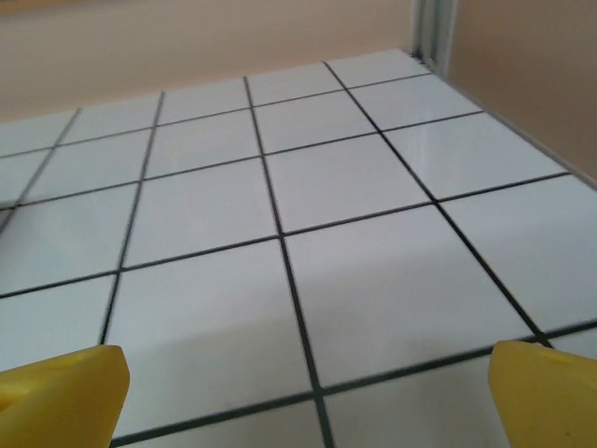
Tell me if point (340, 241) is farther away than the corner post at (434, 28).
no
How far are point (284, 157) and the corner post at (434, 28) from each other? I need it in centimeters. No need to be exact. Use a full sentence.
Point (284, 157) and the corner post at (434, 28) sit about 32 cm from each other.
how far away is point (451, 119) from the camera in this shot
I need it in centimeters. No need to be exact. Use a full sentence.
In this image, the depth of point (451, 119) is roughly 31 cm.
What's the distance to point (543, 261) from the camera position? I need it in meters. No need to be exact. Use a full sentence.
Point (543, 261) appears at a camera distance of 0.19 m.
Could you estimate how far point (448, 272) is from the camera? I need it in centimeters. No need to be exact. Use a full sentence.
The estimated depth of point (448, 272) from the camera is 19 cm.
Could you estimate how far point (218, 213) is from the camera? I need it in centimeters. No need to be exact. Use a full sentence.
Along the camera's viewing axis, point (218, 213) is 25 cm out.
